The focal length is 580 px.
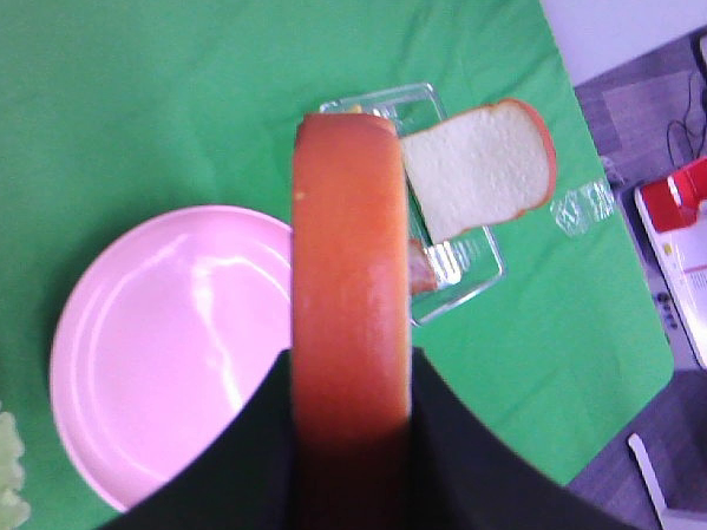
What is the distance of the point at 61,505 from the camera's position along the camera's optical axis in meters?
0.339

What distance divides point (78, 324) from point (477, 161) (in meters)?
0.334

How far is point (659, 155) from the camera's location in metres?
2.420

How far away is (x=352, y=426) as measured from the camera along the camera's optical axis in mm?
88

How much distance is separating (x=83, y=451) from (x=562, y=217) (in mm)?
571

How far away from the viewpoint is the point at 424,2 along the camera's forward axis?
0.630m

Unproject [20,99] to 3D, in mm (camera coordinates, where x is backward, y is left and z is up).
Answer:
(-366, 212, 105)

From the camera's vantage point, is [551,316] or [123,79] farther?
[551,316]

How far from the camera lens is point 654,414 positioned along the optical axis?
2052 mm

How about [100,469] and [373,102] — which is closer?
[100,469]

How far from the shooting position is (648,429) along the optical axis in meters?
2.015

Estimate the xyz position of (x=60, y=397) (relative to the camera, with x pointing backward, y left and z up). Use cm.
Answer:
(-32.7, 16.2, -7.3)

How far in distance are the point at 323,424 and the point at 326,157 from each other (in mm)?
41

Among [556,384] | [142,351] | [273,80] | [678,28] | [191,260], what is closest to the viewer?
[142,351]

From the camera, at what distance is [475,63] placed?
662mm

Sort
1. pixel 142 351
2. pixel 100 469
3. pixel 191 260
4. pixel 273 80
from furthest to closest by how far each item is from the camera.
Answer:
pixel 273 80 > pixel 191 260 > pixel 142 351 > pixel 100 469

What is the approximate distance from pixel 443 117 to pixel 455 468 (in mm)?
554

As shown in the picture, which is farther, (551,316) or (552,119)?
(552,119)

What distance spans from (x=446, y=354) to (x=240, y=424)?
18.56 inches

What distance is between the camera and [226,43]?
467mm

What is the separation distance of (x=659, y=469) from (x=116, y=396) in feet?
6.899

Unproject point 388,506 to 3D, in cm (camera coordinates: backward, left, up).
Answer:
(-8.8, -0.5, -3.6)

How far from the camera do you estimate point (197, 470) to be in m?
0.076
